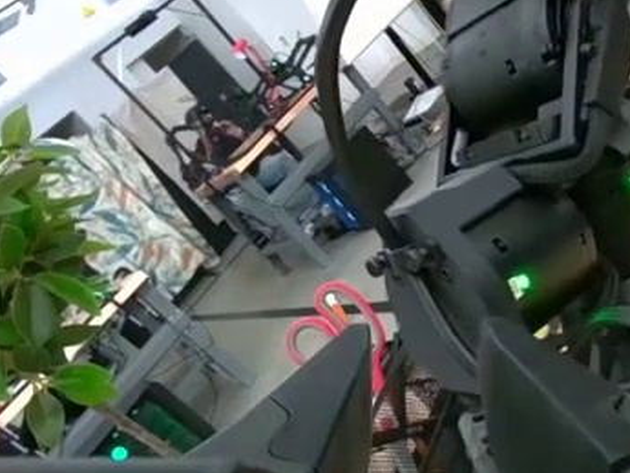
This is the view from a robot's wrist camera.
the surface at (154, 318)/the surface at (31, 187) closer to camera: the surface at (31, 187)
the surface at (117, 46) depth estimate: 4.3 meters
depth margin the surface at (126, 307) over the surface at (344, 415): 2.8 meters
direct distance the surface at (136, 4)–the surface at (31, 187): 4.5 meters
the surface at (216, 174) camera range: 3.8 meters
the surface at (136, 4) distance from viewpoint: 4.4 meters
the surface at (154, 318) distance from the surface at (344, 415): 3.1 meters
